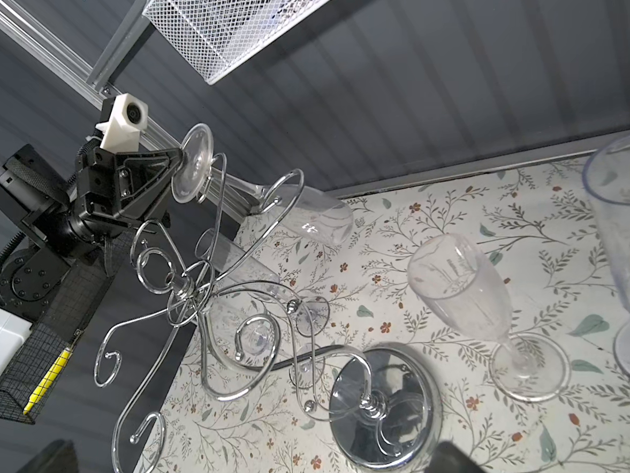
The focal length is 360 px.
Along the viewing direction, how far away is the point at (280, 361)?
61.5 cm

Tell me how far into the scene the point at (468, 12) sits, measured from the camera.
44.5 cm

From the camera, how far is the point at (175, 162)?
33.3 cm

Give the depth of the point at (188, 401) relative to the camera.
72.5 cm

At what distance from the camera does the point at (545, 130) appear?
54.9 cm

What's the z-distance of the point at (68, 158) from the camera?
70.2 cm

